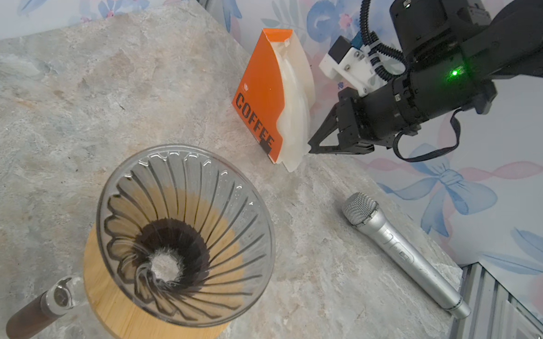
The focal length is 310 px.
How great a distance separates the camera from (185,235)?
23.2 cm

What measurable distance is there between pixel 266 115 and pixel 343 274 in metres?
0.241

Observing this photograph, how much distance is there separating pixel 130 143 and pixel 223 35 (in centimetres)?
33.1

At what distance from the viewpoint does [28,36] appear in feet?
1.303

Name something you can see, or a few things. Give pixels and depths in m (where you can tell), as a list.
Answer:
- silver microphone [402,251]: 0.503 m
- glass dripper [186,236]

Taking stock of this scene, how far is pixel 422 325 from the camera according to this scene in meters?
0.486

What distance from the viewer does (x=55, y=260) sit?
0.274m

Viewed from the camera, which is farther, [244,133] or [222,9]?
[222,9]

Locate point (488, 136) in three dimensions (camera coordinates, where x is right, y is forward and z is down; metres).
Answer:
(0.320, 0.550, -0.043)

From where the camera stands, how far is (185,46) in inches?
21.94

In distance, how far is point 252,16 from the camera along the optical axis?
0.664 m

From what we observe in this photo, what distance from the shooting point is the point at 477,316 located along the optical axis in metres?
0.555

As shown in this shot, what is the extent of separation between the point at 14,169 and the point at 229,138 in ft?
0.952

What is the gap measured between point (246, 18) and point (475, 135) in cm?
45.4

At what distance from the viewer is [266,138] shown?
1.627ft

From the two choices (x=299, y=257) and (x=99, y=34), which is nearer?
(x=299, y=257)

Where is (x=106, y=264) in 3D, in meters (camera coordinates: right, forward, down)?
(-0.081, 0.139, 0.044)

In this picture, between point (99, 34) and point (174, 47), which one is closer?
point (99, 34)
